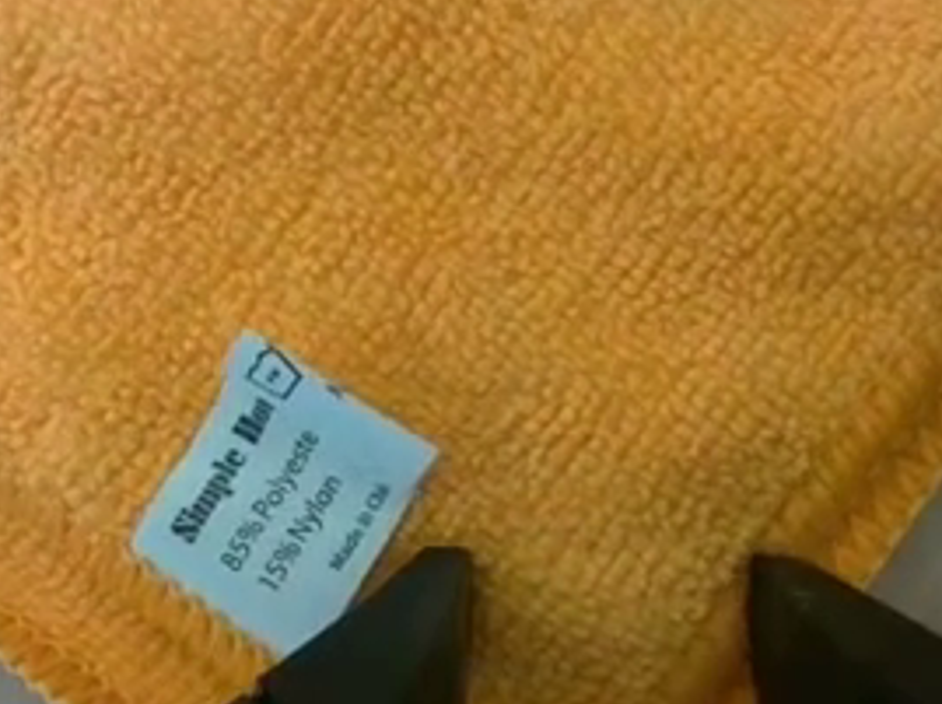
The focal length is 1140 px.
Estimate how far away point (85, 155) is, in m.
0.108
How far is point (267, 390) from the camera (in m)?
0.106
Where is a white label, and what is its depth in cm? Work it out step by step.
Pixel: (285, 492)
Endpoints: (209, 606), (343, 393)
Size in the image = √((343 - 209)² + (606 - 393)²) = 252 px
True size ≈ 2.3 cm
Distance = focal length · true size / size in the image = 1140 · 2.3 / 252 = 10.4 cm
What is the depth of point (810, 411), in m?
0.103
